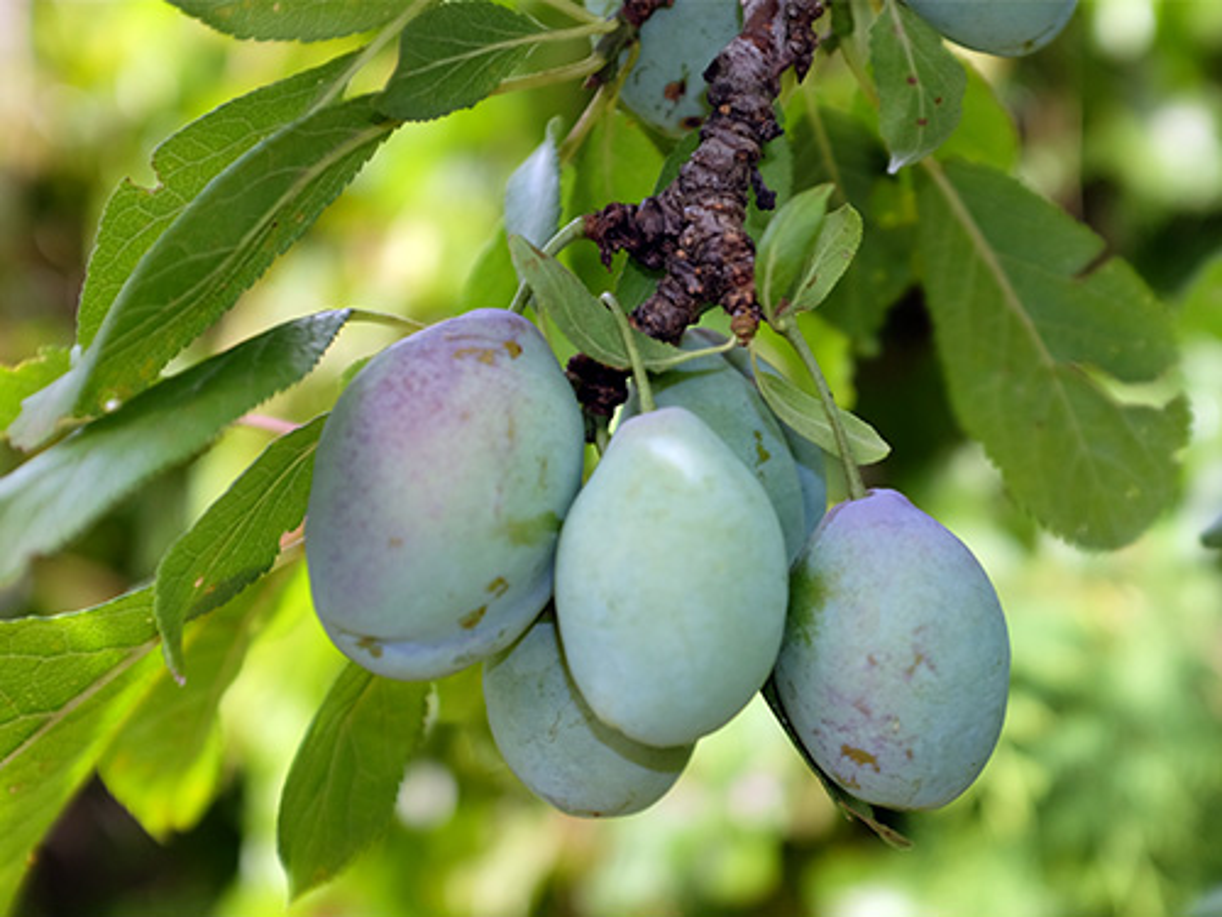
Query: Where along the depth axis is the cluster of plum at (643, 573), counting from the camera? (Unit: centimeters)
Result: 20.6 cm
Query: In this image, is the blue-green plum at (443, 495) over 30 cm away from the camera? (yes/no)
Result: no
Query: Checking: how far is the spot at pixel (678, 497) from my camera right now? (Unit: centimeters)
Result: 20.9 cm
